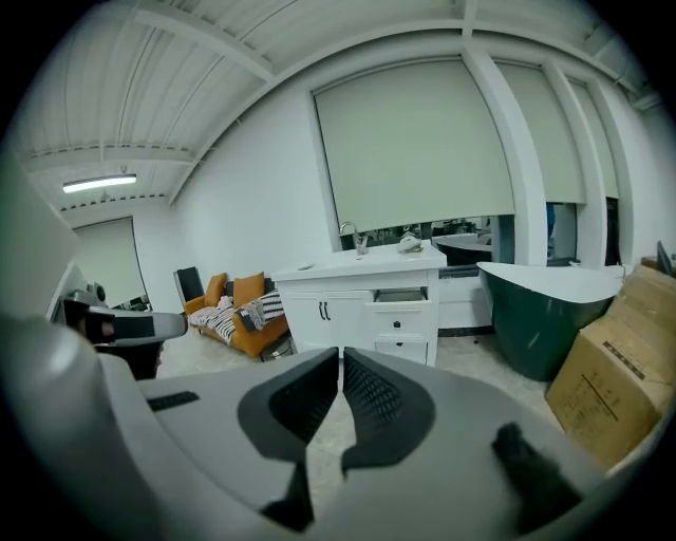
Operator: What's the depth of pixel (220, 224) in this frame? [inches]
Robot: About 79.8in.
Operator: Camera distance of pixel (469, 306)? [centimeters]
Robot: About 105.8cm.
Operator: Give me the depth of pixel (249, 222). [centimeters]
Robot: About 174.0cm.
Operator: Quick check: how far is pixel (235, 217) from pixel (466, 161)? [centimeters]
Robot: About 260.0cm.
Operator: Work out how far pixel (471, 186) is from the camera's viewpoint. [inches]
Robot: About 39.3in.
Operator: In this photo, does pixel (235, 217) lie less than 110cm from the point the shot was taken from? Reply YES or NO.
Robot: NO.
